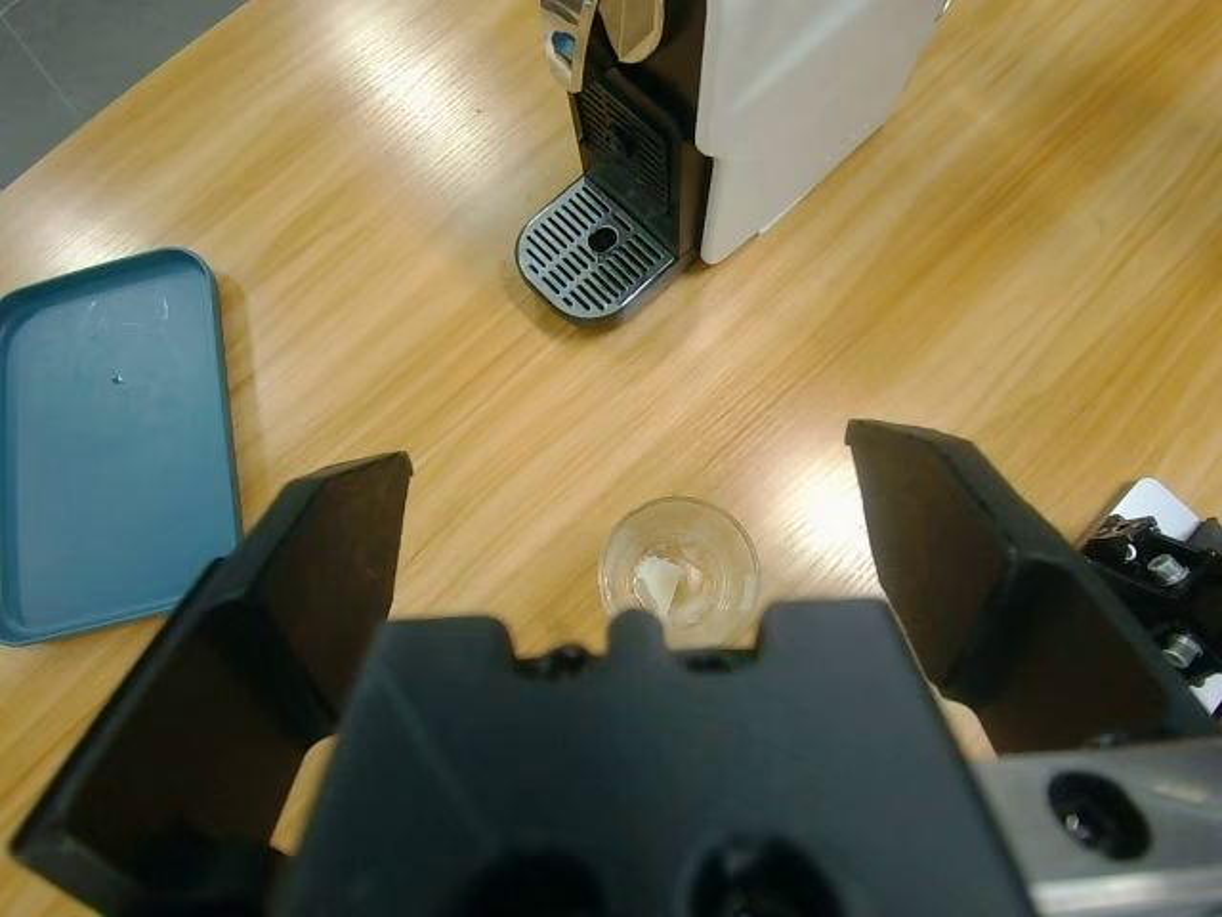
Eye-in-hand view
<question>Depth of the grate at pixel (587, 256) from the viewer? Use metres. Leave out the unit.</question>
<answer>0.347</answer>
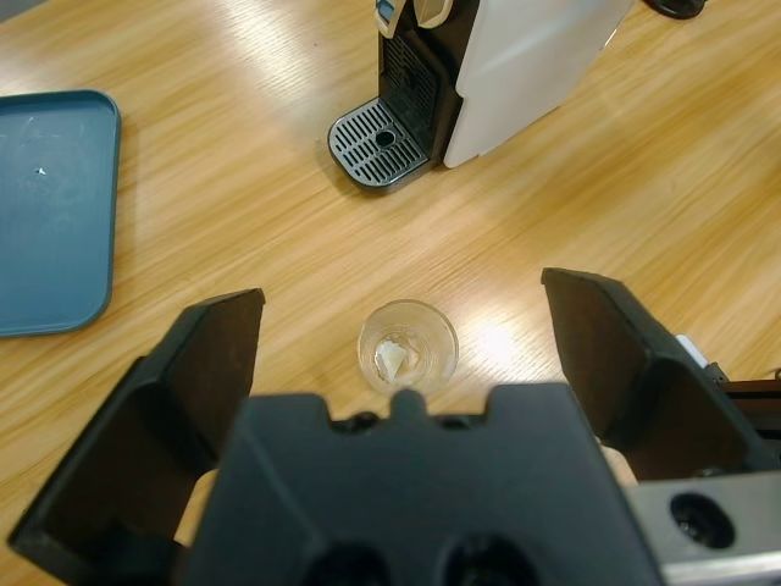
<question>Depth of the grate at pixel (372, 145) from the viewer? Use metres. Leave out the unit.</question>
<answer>0.351</answer>
